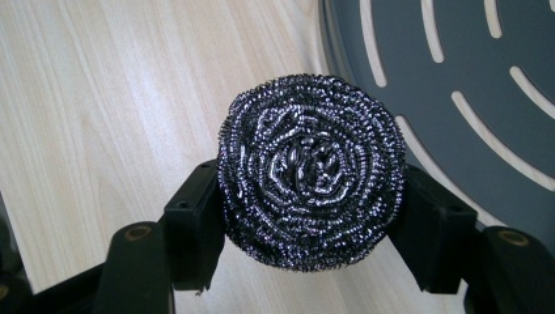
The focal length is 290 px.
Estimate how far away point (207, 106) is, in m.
0.19
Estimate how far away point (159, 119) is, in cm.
19.0
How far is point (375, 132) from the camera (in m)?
0.07
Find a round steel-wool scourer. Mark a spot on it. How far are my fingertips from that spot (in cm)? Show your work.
Where the fingertips would meet: at (299, 178), depth ≈ 11.2 cm
Round steel-wool scourer: at (310, 157), depth ≈ 6.9 cm
Ahead = object depth - fingertip depth = 6.9 - 11.2 = -4.3 cm
Right of the fingertips ≈ -0.1 cm
Down from the fingertips ≈ -0.8 cm
Total distance = sqrt(ahead^2 + right^2 + down^2) = sqrt((-4.3)^2 + (-0.1)^2 + (-0.8)^2) = 4.4 cm
